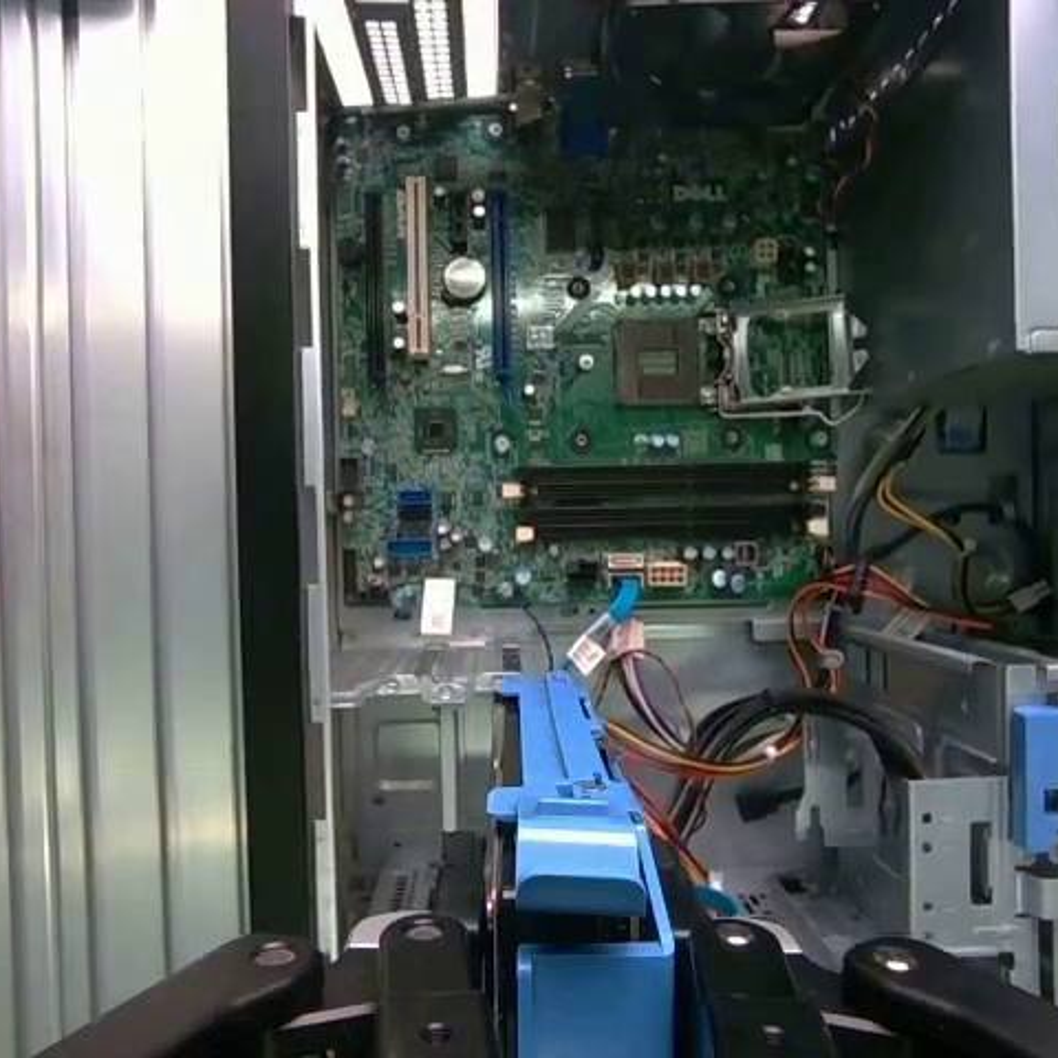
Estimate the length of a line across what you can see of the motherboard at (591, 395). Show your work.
Physical size: about 22.6 cm
Endpoints: (588, 137), (594, 600)
Apparent size = sqrt((594 - 588)^2 + (600 - 137)^2) = 463 px
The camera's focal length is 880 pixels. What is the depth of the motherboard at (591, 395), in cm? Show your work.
Depth = focal length * physical size / apparent size = 880 * 22.6 / 463 = 43.0 cm
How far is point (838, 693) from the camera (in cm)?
41.0
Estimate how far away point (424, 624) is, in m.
0.369
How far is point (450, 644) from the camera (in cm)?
42.2
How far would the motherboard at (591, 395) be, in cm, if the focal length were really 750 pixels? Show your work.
Depth = focal length * physical size / apparent size = 750 * 22.6 / 463 = 36.6 cm
